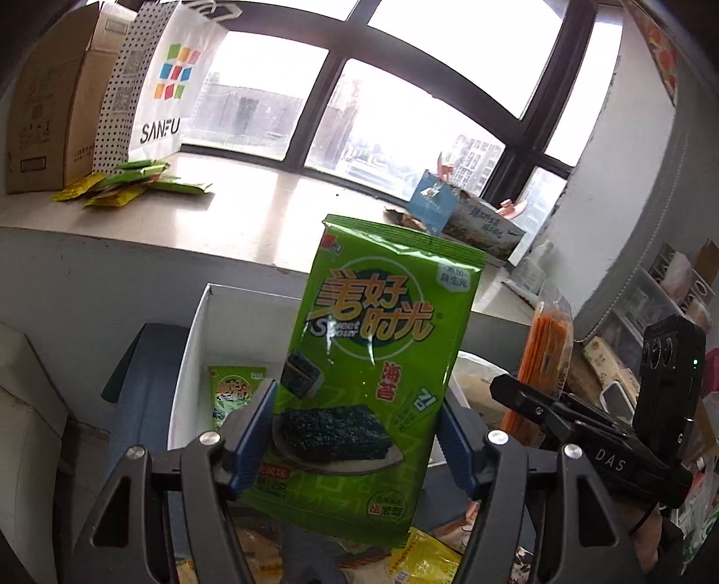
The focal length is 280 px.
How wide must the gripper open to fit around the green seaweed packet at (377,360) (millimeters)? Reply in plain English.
Somewhere near 66 mm.
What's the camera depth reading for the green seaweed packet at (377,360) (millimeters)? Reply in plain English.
That's 107 mm.
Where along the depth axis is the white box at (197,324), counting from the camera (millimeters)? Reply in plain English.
Roughly 239 mm from the viewpoint.
